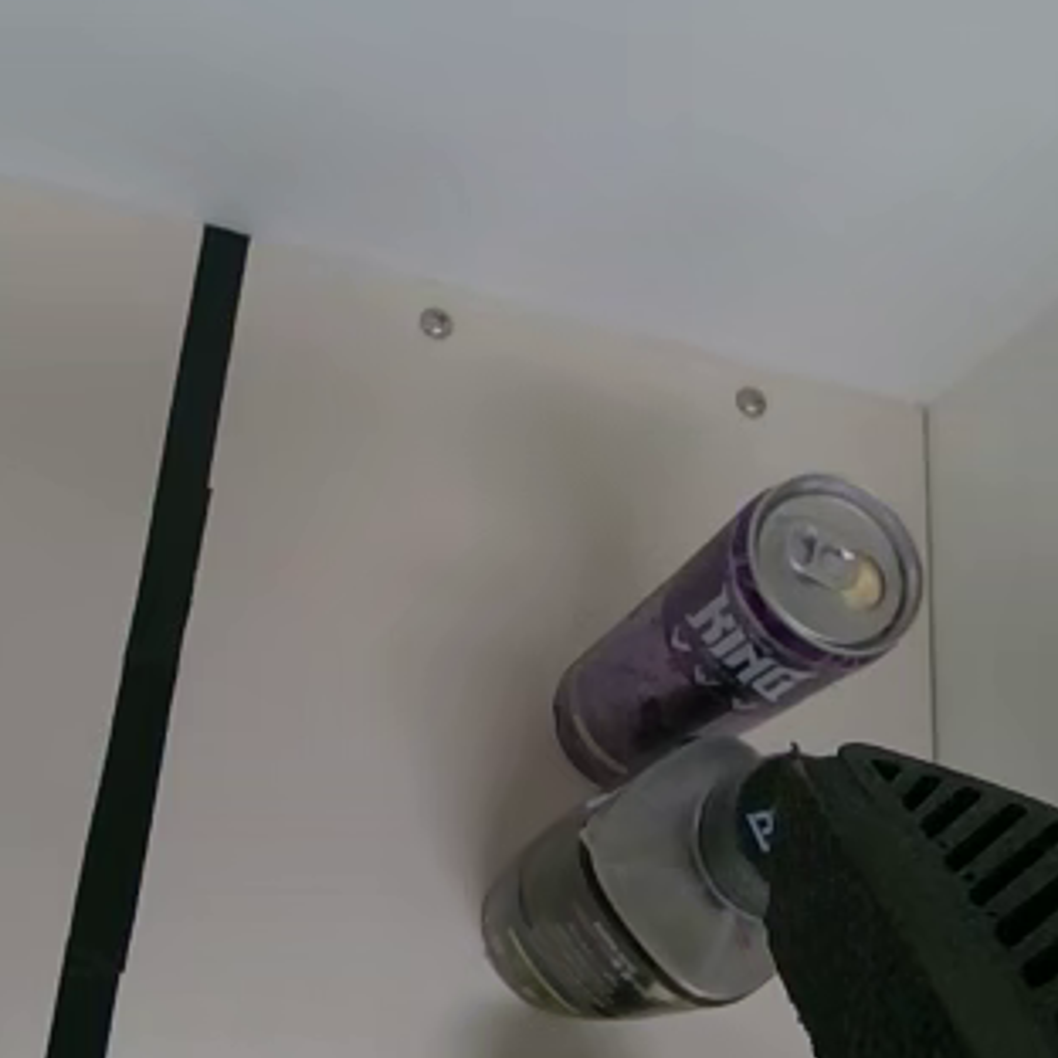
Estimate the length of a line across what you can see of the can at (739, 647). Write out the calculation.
Real span: about 5.1 cm
Edge pixels: (691, 560), (775, 712)
Span in the image = sqrt((775 - 691)^2 + (712 - 560)^2) = 174 px
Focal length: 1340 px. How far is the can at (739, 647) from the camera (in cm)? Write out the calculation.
Depth = focal length * real span / span in the image = 1340 * 5.1 / 174 = 39.3 cm
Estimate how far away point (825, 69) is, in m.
0.432
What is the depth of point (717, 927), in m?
0.343
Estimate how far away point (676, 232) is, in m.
0.508
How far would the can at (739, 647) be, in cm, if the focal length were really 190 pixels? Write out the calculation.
Depth = focal length * real span / span in the image = 190 * 5.1 / 174 = 5.6 cm
